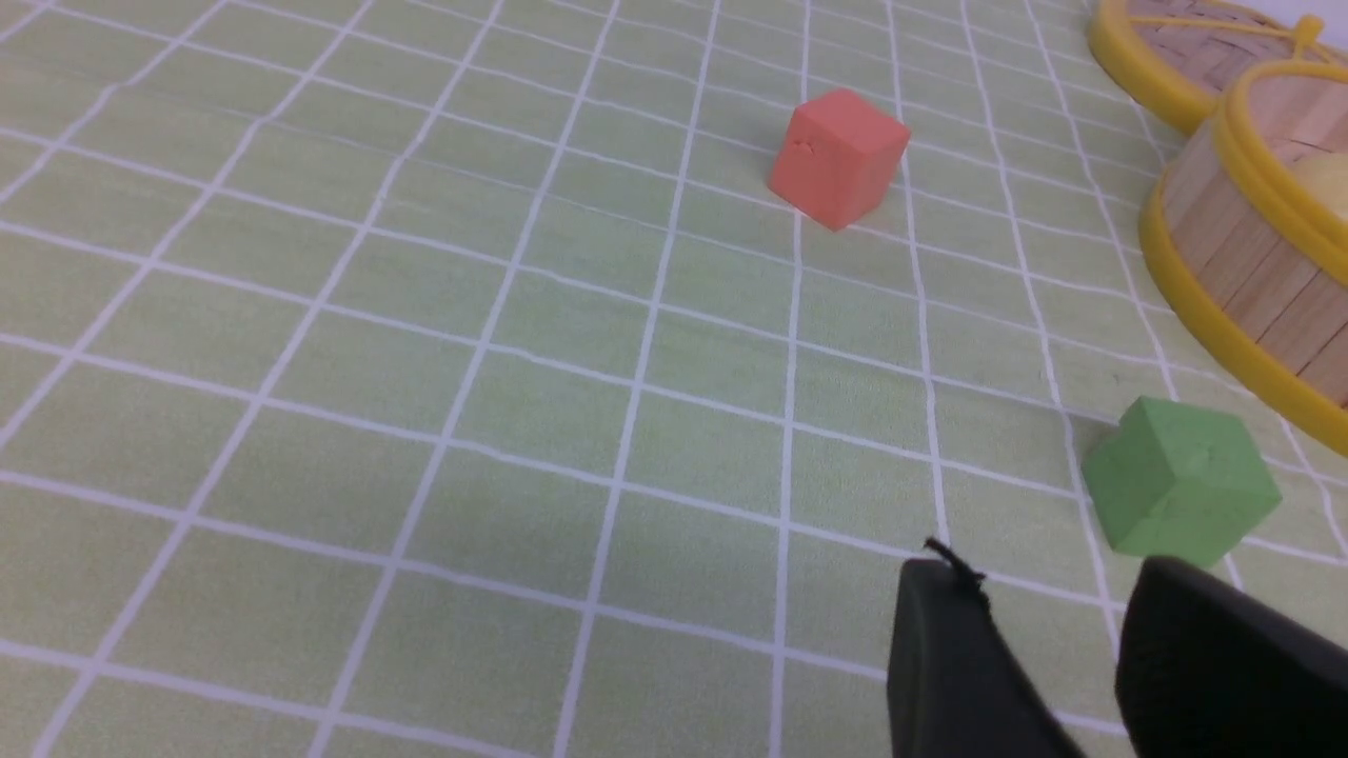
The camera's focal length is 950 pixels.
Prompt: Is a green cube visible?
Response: yep

